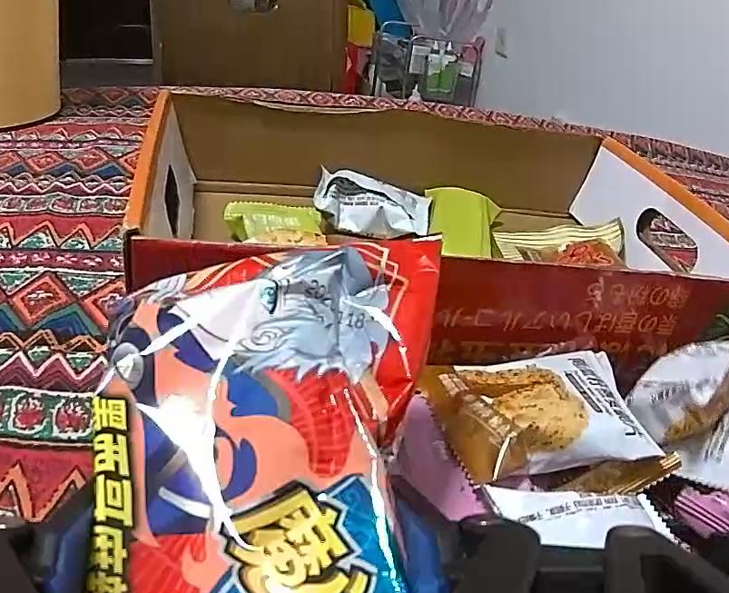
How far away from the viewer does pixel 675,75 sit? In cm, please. 124.7 cm.
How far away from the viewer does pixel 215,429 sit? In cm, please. 13.0 cm.
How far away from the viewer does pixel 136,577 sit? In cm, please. 10.9 cm.
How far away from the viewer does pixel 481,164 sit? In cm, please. 48.2 cm.
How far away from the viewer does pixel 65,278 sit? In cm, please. 32.7 cm.
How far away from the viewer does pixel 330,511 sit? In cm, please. 12.2 cm.
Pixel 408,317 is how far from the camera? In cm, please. 16.8 cm.
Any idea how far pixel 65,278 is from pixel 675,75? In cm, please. 130.2 cm.
